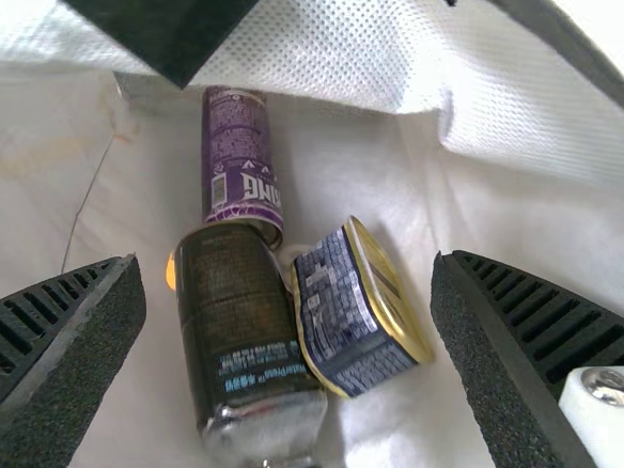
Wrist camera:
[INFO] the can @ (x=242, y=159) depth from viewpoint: 31cm
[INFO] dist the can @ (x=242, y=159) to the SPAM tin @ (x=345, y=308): 14cm
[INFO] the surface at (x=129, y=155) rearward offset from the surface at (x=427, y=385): 13cm
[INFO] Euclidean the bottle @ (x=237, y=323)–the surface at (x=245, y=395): 4cm
